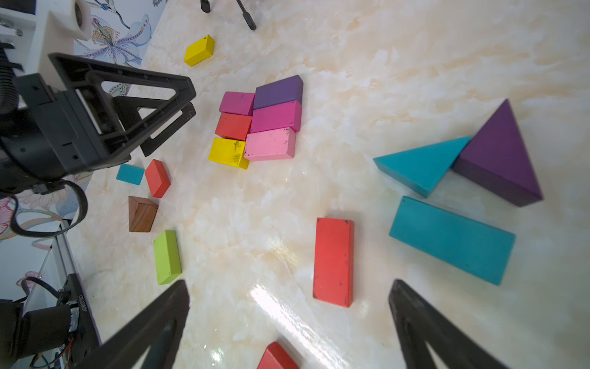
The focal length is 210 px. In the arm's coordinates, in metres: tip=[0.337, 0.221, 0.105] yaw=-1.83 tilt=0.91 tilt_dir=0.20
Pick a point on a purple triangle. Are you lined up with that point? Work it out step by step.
Purple triangle: pixel (492, 162)
Spot straight below the gripper: (339, 277)
Error right in the image: about 0.100 m
Error up in the image: about 0.065 m
Image right, in the arm's axes = (cos(yaw), sin(yaw)) = (cos(-1.83), sin(-1.83)) = (-0.256, -0.967)
Image up, in the arm's axes = (-sin(yaw), cos(yaw)) = (0.967, -0.256)
Move = error right * image right + error up * image up = 0.100 * (-0.256, -0.967) + 0.065 * (0.967, -0.256) = (0.037, -0.113) m
Goal = tip + move = (0.337, 0.221) + (0.037, -0.113) = (0.374, 0.108) m
Distance to move = sqrt(0.037^2 + (-0.113)^2) = 0.119 m
Lined up (within 0.02 m)? 0.119 >= 0.02, so no
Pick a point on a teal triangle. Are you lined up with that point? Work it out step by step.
Teal triangle: pixel (418, 167)
Spot straight below the gripper: (339, 277)
Error right in the image: about 0.064 m
Error up in the image: about 0.068 m
Image right, in the arm's axes = (cos(yaw), sin(yaw)) = (cos(-1.83), sin(-1.83)) = (-0.256, -0.967)
Image up, in the arm's axes = (-sin(yaw), cos(yaw)) = (0.967, -0.256)
Move = error right * image right + error up * image up = 0.064 * (-0.256, -0.967) + 0.068 * (0.967, -0.256) = (0.049, -0.079) m
Goal = tip + move = (0.337, 0.221) + (0.049, -0.079) = (0.386, 0.142) m
Distance to move = sqrt(0.049^2 + (-0.079)^2) = 0.093 m
Lined up (within 0.02 m)? 0.093 >= 0.02, so no
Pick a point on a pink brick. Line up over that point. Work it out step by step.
Pink brick: pixel (269, 145)
Spot straight below the gripper: (339, 277)
Error right in the image: about -0.069 m
Error up in the image: about 0.121 m
Image right, in the arm's axes = (cos(yaw), sin(yaw)) = (cos(-1.83), sin(-1.83)) = (-0.256, -0.967)
Image up, in the arm's axes = (-sin(yaw), cos(yaw)) = (0.967, -0.256)
Move = error right * image right + error up * image up = -0.069 * (-0.256, -0.967) + 0.121 * (0.967, -0.256) = (0.135, 0.036) m
Goal = tip + move = (0.337, 0.221) + (0.135, 0.036) = (0.472, 0.257) m
Distance to move = sqrt(0.135^2 + 0.036^2) = 0.140 m
Lined up already (within 0.02 m)? 0.140 >= 0.02, so no
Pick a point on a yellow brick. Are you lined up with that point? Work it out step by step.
Yellow brick: pixel (226, 152)
Spot straight below the gripper: (339, 277)
Error right in the image: about -0.137 m
Error up in the image: about 0.127 m
Image right, in the arm's axes = (cos(yaw), sin(yaw)) = (cos(-1.83), sin(-1.83)) = (-0.256, -0.967)
Image up, in the arm's axes = (-sin(yaw), cos(yaw)) = (0.967, -0.256)
Move = error right * image right + error up * image up = -0.137 * (-0.256, -0.967) + 0.127 * (0.967, -0.256) = (0.158, 0.100) m
Goal = tip + move = (0.337, 0.221) + (0.158, 0.100) = (0.495, 0.321) m
Distance to move = sqrt(0.158^2 + 0.100^2) = 0.187 m
Lined up (within 0.02 m)? 0.187 >= 0.02, so no
